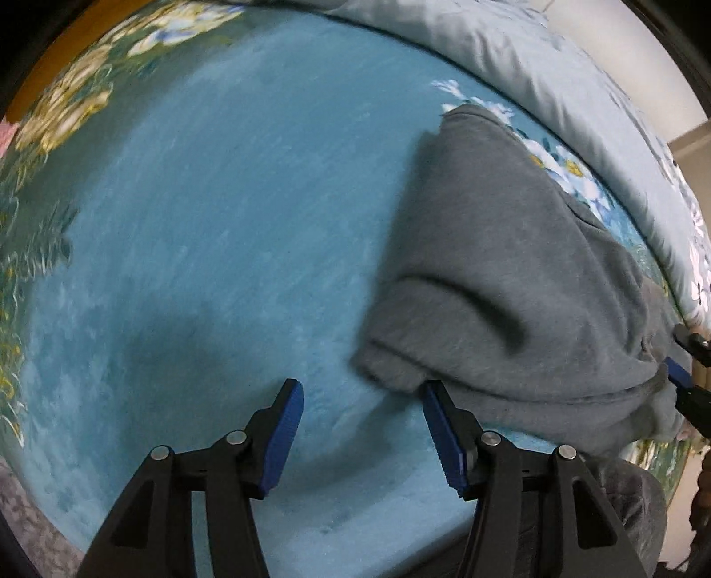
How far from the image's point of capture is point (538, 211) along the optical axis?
12.2 centimetres

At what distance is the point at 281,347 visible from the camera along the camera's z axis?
109mm

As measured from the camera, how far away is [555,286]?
4.61 inches

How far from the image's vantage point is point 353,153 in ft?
0.422

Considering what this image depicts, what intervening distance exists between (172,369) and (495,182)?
182mm

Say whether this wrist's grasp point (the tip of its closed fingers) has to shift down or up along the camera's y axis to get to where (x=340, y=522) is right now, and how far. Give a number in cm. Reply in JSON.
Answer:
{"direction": "down", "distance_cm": 6.4}

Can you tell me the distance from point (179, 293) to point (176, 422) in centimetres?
5.8

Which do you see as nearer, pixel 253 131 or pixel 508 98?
pixel 253 131

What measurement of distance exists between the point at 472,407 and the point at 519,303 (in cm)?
5.2

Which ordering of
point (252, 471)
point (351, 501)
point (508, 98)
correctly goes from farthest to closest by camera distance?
1. point (508, 98)
2. point (351, 501)
3. point (252, 471)

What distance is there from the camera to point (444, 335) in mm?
110

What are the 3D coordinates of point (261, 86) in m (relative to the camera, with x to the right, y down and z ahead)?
(-0.065, -0.148, 0.128)

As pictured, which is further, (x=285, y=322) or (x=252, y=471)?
(x=285, y=322)

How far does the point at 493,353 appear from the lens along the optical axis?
0.111m

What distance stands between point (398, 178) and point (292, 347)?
0.332ft

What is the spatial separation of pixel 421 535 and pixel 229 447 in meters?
0.107

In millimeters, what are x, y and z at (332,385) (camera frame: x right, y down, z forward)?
(-11, 32, 110)

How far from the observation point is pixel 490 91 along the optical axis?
0.568ft

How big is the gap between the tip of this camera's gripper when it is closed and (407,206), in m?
0.091

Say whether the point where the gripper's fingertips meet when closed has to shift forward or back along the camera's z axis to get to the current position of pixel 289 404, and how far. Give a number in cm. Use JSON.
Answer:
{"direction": "back", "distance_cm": 4.0}

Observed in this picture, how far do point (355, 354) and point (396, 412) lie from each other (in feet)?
0.104

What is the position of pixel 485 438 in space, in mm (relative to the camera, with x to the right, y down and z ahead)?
(39, 40, 70)

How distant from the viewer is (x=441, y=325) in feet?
0.363

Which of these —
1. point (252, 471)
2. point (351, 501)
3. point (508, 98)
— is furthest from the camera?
point (508, 98)

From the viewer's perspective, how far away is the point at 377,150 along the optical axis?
13.2 centimetres

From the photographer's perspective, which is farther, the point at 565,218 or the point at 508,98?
the point at 508,98

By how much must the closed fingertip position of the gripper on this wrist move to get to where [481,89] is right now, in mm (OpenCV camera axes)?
(112, -235, 39)
